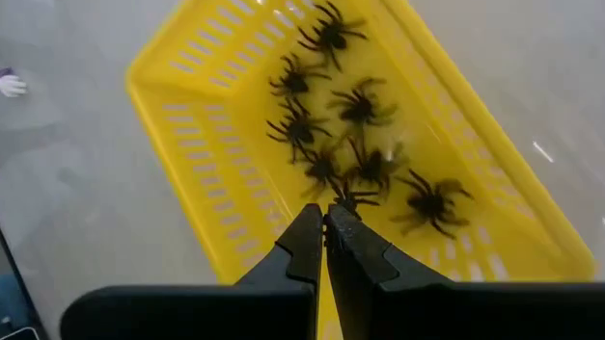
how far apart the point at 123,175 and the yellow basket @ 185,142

The distance is about 0.122 m.

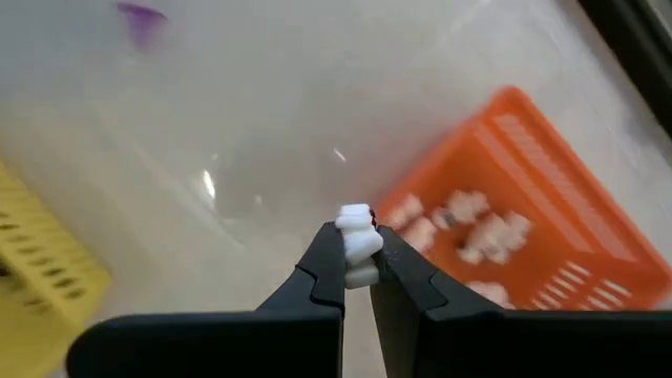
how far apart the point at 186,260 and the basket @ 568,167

The distance is about 0.220 m.

